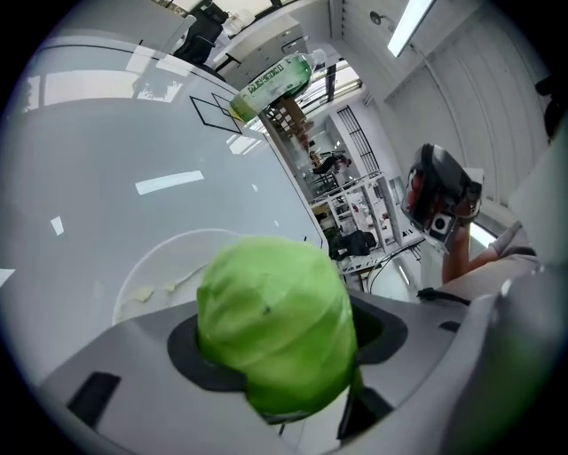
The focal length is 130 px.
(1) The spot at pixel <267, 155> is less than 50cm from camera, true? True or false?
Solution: true
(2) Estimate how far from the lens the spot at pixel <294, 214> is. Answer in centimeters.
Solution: Approximately 27.3cm.
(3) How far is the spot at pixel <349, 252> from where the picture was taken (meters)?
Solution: I'd estimate 2.129m.
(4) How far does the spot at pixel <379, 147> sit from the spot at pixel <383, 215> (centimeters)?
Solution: Somewhere around 441.0cm.
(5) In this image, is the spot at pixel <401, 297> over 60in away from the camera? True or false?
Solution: true
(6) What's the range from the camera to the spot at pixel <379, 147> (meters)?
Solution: That's 4.739m.
